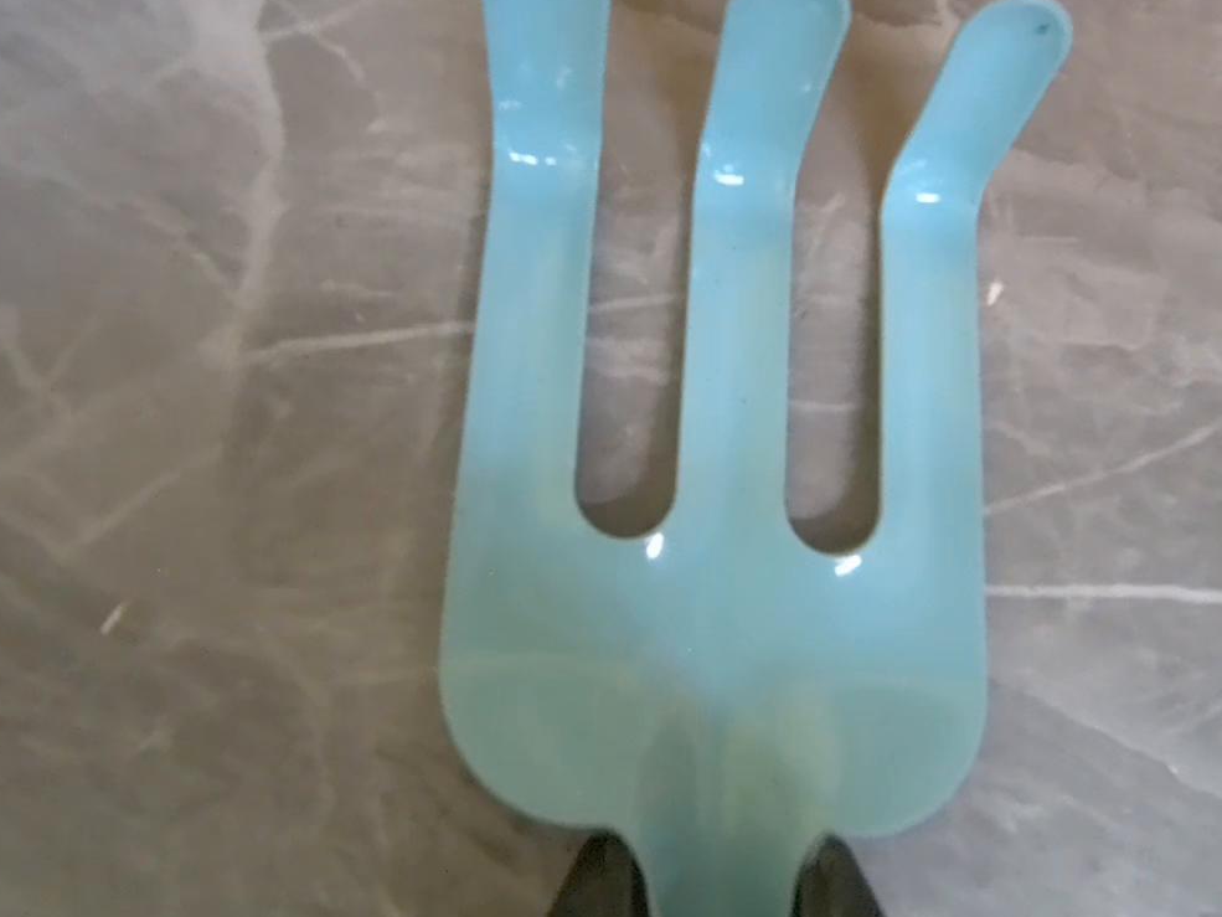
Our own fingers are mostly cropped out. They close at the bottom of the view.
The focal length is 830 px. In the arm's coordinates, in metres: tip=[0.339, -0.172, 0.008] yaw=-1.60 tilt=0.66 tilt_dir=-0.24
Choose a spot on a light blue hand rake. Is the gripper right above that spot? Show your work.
Light blue hand rake: at (717, 495)
Where the gripper would land: (702, 885)
Offset right in the image ≈ 0.002 m
Offset up in the image ≈ 0.042 m
Image right, in the arm's axes = (cos(yaw), sin(yaw)) = (cos(-1.60), sin(-1.60)) = (-0.029, -1.000)
Image up, in the arm's axes = (-sin(yaw), cos(yaw)) = (1.000, -0.029)
Move = offset right × image right + offset up × image up = 0.002 × (-0.029, -1.000) + 0.042 × (1.000, -0.029) = (0.042, -0.003) m
Target = tip + move = (0.339, -0.172) + (0.042, -0.003) = (0.381, -0.175) m
Distance to move = √(0.042² + (-0.003)²) = 0.042 m
Lined up (within 0.02 m)? 0.042 ≥ 0.02, so no
